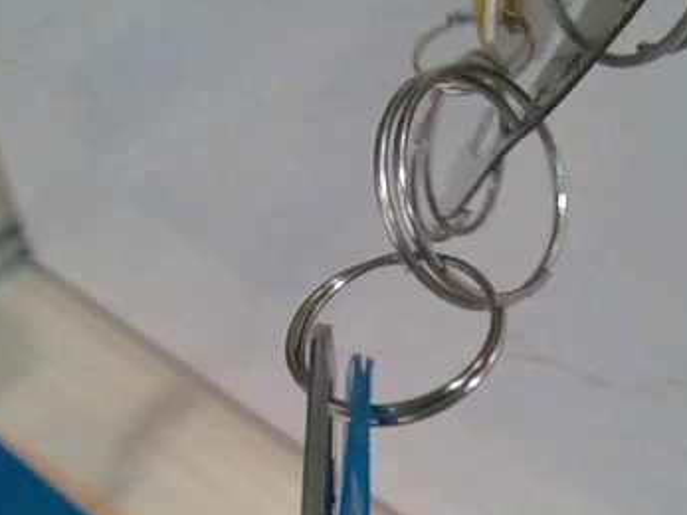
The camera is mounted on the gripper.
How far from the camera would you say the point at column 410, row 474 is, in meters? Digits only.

0.495

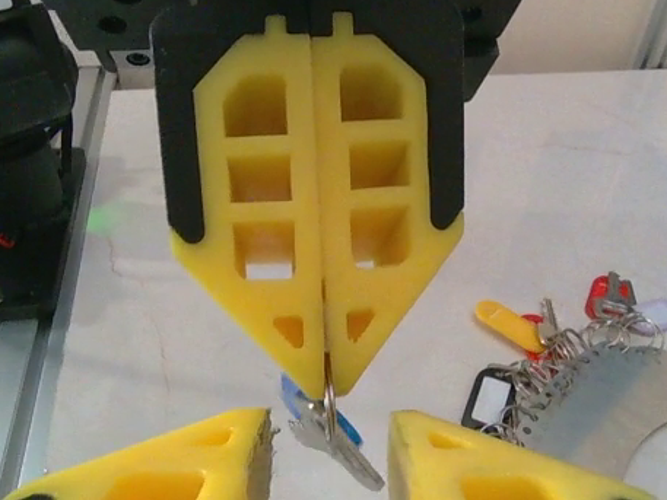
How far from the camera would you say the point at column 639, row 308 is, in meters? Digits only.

0.371

